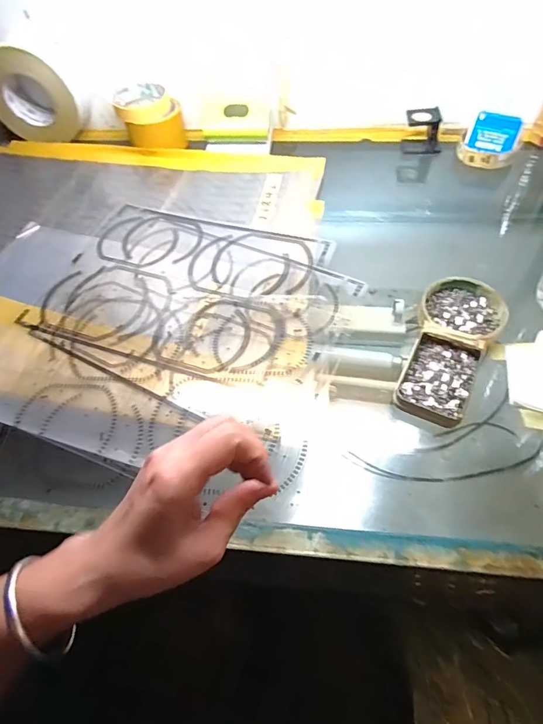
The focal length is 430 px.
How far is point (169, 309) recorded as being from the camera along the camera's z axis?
0.480 m

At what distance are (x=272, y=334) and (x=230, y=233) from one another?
0.582 ft

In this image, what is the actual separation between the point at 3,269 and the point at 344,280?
1.358 ft

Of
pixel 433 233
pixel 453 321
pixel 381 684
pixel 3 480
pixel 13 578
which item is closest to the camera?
pixel 13 578

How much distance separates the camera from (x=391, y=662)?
1.751ft

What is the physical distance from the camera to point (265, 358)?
428 millimetres

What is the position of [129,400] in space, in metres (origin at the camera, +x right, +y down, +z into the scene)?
(-0.135, 0.037, 0.413)

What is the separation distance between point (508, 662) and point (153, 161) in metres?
1.191

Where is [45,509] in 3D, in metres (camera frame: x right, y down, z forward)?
(-0.195, 0.128, 0.375)

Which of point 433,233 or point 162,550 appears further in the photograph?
point 433,233

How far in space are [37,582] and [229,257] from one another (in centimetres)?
38.3

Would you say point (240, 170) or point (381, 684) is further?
point (240, 170)

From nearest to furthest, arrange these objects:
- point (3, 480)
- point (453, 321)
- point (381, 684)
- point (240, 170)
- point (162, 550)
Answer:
point (162, 550), point (3, 480), point (453, 321), point (381, 684), point (240, 170)

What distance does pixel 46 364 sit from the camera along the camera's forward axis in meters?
0.447

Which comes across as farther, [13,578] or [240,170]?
[240,170]

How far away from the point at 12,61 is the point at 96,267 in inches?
15.26

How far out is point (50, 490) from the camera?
0.375 meters

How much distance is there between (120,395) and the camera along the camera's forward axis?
0.417 m

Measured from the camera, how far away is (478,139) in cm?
62.0

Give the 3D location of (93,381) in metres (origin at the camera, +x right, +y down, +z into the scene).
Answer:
(-0.175, 0.019, 0.428)

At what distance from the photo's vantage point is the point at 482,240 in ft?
2.627

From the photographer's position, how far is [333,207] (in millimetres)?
871

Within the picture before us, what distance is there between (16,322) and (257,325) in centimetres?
26.7
